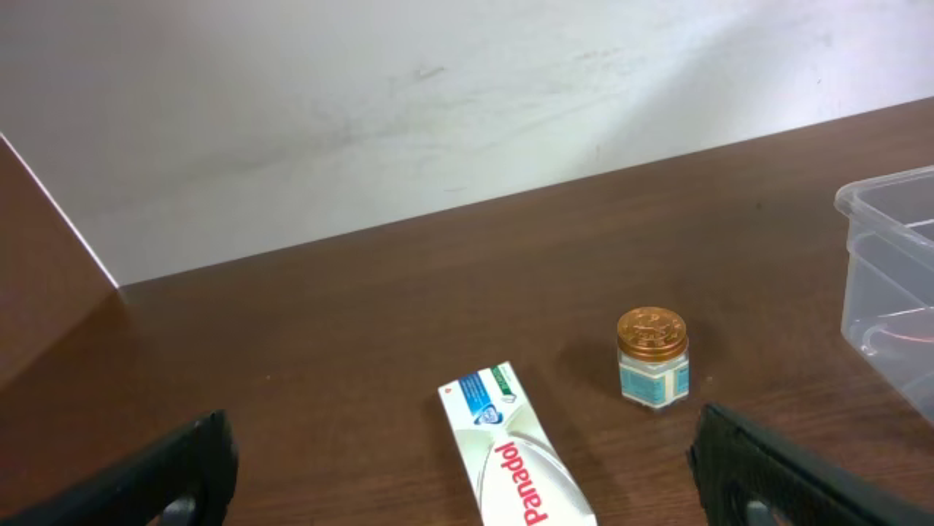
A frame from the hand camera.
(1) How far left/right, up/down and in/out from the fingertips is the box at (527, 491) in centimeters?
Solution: right 3.0; down 13.1; forward 9.0
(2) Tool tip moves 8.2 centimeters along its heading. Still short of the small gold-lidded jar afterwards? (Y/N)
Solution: Y
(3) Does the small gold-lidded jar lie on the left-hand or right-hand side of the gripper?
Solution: right
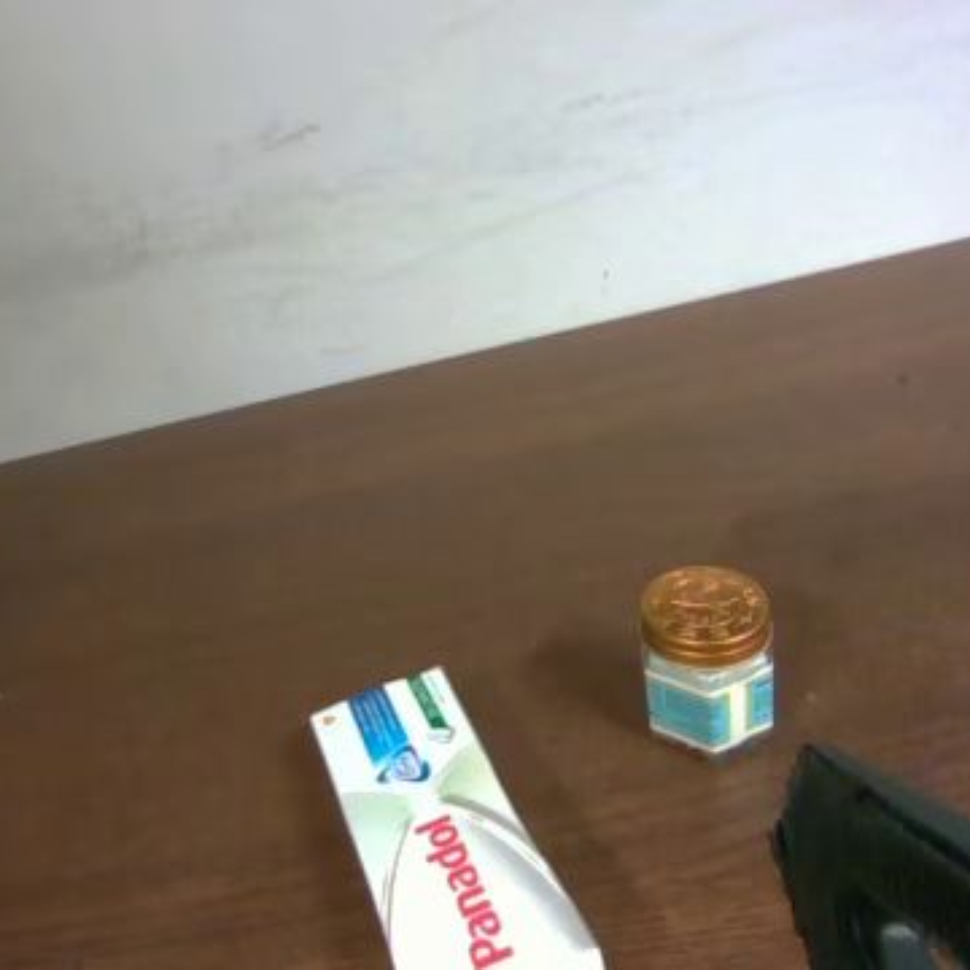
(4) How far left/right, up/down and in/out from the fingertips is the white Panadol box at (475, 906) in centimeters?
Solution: right 3.0; down 13.1; forward 9.0
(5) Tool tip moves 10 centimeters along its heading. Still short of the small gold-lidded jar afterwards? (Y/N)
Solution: Y
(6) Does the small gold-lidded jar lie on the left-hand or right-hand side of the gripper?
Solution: right
